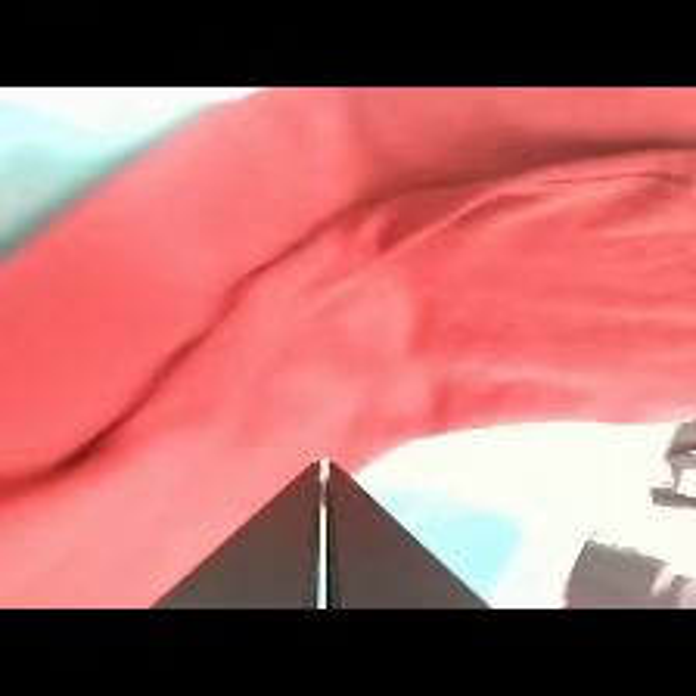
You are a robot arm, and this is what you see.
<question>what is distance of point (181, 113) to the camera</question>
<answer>Around 160 millimeters.</answer>
